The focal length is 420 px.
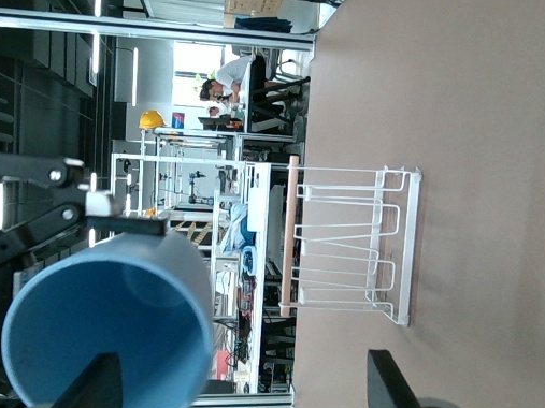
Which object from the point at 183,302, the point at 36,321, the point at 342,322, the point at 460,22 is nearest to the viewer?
the point at 36,321

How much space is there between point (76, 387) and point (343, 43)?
1.020 metres

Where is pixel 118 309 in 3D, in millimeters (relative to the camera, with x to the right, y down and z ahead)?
(-88, 61, 238)

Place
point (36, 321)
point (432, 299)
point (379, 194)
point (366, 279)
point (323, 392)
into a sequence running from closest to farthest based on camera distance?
point (36, 321) < point (432, 299) < point (379, 194) < point (366, 279) < point (323, 392)

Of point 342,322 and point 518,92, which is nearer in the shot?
point 518,92

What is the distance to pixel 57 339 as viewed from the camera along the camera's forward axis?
0.199 m

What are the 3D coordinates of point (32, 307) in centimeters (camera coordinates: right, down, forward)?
(-10.9, 4.7, 18.7)

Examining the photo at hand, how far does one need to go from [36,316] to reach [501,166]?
0.436 meters

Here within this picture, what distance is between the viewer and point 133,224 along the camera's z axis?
228mm

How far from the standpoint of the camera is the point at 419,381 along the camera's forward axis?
583 mm

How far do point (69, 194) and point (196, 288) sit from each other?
105 mm

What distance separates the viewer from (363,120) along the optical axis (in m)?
0.852

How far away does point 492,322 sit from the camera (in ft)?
1.438

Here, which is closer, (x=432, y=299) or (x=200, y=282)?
(x=200, y=282)

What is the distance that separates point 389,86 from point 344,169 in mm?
267

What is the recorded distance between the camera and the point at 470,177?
489 millimetres

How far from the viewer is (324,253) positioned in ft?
3.621

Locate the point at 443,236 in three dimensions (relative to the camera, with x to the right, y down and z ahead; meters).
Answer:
(0.222, 0.043, 0.539)

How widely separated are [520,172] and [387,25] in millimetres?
448

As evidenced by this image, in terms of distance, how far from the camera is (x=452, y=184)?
0.524 metres

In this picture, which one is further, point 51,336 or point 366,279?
point 366,279

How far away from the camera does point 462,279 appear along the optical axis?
496 mm

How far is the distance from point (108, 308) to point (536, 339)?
1.218ft
